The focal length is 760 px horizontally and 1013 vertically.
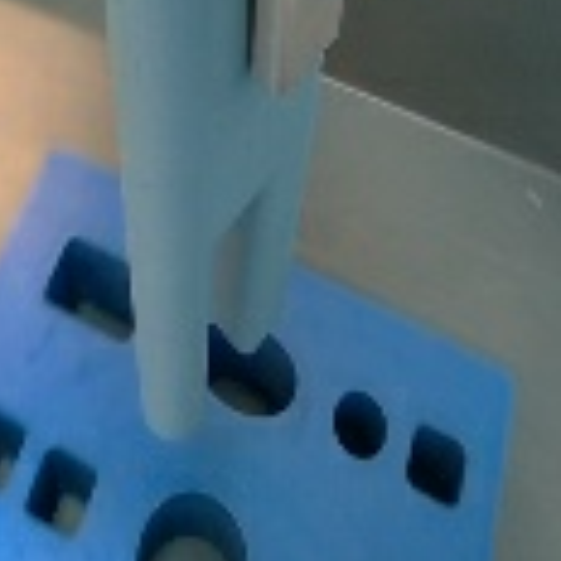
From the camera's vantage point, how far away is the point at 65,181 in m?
0.35

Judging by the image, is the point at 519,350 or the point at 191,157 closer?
the point at 191,157

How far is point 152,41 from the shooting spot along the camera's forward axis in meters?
0.12

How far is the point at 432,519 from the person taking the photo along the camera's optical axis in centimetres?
31.9

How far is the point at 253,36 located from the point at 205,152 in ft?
0.07

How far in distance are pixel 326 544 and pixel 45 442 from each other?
11.6cm

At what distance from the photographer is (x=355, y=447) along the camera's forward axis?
358mm

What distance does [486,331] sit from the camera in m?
0.41

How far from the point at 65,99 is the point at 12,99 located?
0.03 m

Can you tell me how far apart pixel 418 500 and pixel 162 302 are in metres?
0.18

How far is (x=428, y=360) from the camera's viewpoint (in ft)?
1.13

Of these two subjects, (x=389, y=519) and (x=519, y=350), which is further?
(x=519, y=350)

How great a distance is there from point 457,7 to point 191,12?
0.33 metres

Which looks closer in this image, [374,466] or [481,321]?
[374,466]

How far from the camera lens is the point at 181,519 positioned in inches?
12.90

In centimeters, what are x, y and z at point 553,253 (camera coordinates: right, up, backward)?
(15.0, 1.2, -43.5)

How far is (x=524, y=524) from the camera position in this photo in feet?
1.24

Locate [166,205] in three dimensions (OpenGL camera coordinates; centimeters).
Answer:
(-2.3, 1.2, -15.3)

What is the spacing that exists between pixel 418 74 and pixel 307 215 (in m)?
0.09

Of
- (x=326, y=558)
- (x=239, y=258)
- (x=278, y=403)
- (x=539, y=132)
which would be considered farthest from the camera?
(x=539, y=132)

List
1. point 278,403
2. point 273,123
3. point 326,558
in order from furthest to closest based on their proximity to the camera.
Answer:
point 278,403
point 326,558
point 273,123

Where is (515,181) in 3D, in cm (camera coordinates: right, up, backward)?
(13.5, 4.4, -45.1)

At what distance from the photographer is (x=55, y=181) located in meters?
0.35
